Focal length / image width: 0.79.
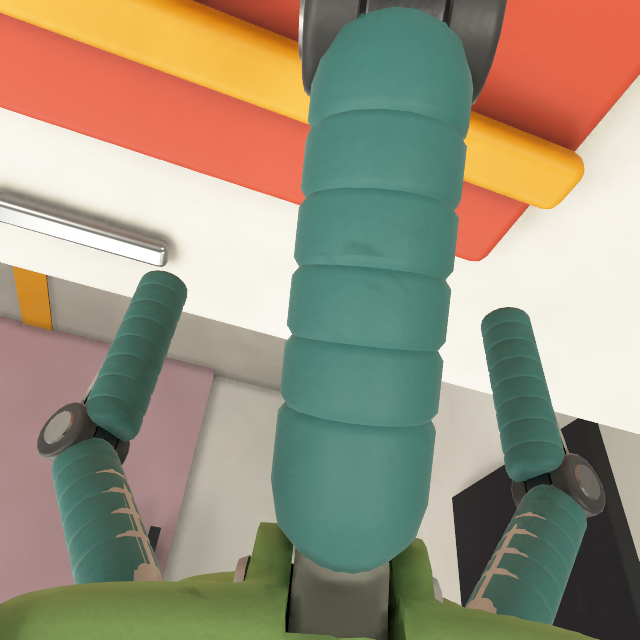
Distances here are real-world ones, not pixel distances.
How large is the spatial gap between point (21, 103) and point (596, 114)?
188mm

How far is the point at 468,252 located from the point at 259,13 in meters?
0.116

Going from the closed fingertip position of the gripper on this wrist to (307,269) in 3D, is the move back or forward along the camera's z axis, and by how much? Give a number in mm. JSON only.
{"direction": "back", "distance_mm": 87}

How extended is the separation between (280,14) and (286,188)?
5.9 centimetres

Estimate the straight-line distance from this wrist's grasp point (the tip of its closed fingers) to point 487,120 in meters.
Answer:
0.065

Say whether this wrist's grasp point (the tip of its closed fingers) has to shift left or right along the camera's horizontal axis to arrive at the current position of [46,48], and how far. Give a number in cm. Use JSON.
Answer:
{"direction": "left", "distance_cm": 9.1}

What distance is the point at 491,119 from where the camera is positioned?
15.9cm

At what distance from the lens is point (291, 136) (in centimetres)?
17.4

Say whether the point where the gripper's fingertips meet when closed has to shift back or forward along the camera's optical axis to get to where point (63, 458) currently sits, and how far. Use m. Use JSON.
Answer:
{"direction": "back", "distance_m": 0.019}

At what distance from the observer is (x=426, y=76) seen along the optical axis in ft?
0.125

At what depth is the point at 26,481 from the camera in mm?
1538

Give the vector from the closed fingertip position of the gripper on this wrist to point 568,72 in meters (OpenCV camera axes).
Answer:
(0.067, -0.049, 0.022)

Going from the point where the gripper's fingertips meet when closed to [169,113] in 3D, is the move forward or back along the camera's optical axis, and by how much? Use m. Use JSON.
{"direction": "forward", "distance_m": 0.042}

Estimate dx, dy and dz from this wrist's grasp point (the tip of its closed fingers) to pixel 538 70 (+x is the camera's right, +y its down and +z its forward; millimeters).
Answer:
(58, -50, 23)

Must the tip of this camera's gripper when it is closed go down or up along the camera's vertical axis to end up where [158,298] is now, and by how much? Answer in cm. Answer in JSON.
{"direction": "down", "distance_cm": 1.8}

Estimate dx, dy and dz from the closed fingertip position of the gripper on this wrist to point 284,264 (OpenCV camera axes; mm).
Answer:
(-24, -4, 127)

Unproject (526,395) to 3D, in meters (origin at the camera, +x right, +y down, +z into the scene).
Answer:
(0.051, 0.019, 0.127)

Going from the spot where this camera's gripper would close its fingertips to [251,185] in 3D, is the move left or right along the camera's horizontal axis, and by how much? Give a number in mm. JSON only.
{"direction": "left", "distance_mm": 32}

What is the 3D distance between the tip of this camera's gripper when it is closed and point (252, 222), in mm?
116

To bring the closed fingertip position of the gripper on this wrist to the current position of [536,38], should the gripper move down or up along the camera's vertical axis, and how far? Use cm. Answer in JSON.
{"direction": "up", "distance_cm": 5.5}
